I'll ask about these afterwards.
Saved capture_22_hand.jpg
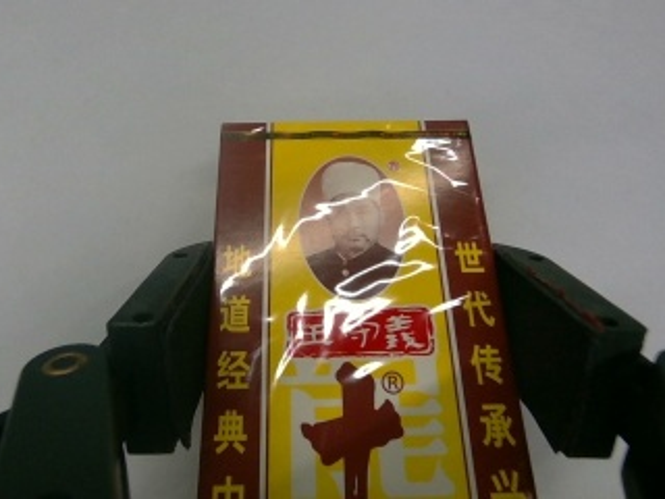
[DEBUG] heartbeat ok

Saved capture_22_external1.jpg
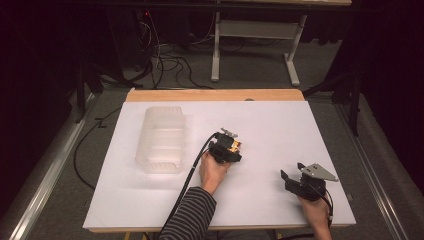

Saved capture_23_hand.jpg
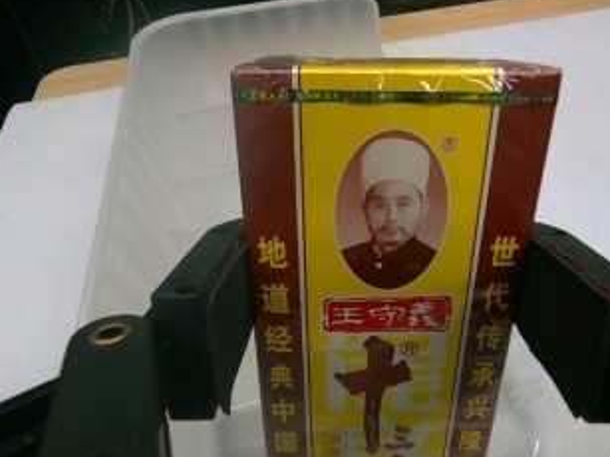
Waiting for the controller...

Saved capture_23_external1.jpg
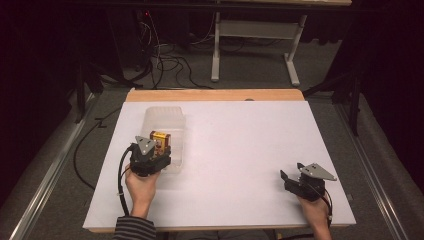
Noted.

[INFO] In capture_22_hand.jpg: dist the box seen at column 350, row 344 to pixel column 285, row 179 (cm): 3
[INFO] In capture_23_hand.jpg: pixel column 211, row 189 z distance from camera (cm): 20
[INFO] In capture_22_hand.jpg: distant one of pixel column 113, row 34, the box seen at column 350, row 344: pixel column 113, row 34
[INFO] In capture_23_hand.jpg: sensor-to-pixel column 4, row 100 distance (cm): 111
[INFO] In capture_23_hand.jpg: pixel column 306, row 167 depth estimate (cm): 8
